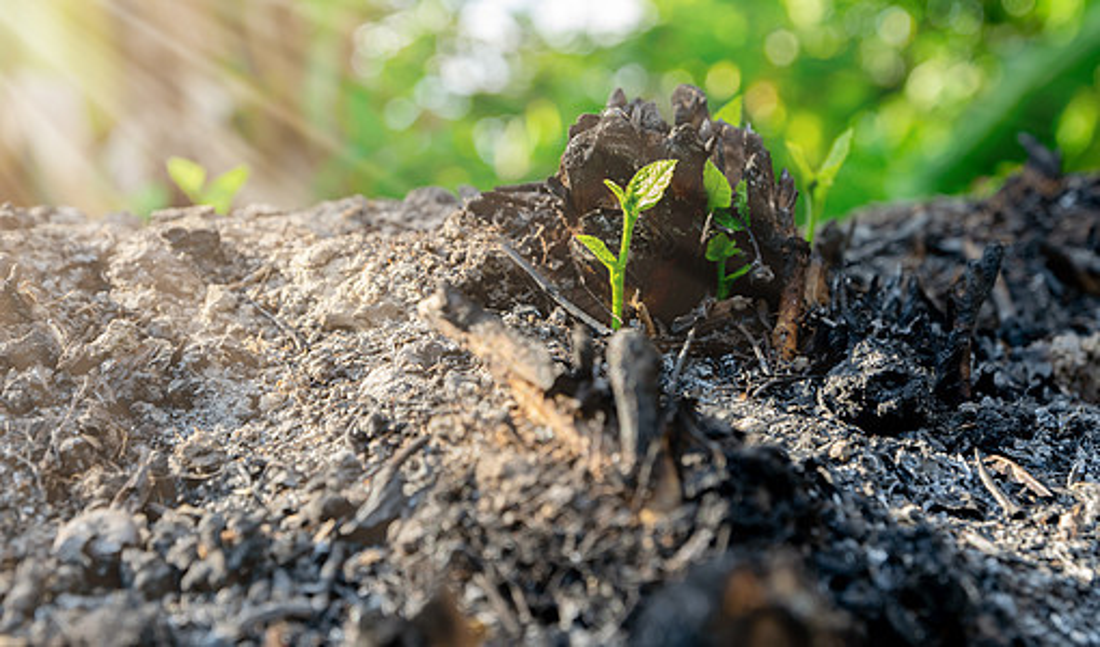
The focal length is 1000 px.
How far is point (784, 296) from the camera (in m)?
0.323
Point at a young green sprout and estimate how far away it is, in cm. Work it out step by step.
Location: (633, 210)
Edge pixels: (611, 328), (654, 162)
Apparent span = sqrt((654 - 611)^2 + (328 - 162)^2) = 171 px
Real span: about 4.8 cm
Distance from the camera = focal length * real span / apparent span = 1000 * 4.8 / 171 = 28.1 cm
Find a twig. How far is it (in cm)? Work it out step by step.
Location: (553, 290)
Edge pixels: (497, 242), (609, 333)
Apparent span = sqrt((609 - 497)^2 + (333 - 242)^2) = 144 px
Real span: about 4.3 cm
Distance from the camera = focal length * real span / apparent span = 1000 * 4.3 / 144 = 29.9 cm
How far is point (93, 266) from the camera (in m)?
0.345
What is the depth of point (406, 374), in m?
0.278
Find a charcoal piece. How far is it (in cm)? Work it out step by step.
Location: (682, 210)
Edge pixels: (570, 130), (803, 298)
Apparent span = sqrt((803 - 570)^2 + (298 - 130)^2) = 287 px
Real span: about 8.9 cm
Distance from the camera = focal length * real span / apparent span = 1000 * 8.9 / 287 = 31.0 cm
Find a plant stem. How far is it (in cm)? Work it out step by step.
Location: (622, 272)
Edge pixels: (613, 328), (628, 212)
Apparent span = sqrt((628 - 613)^2 + (328 - 212)^2) = 117 px
Real span: about 3.4 cm
Distance from the camera = focal length * real span / apparent span = 1000 * 3.4 / 117 = 29.1 cm
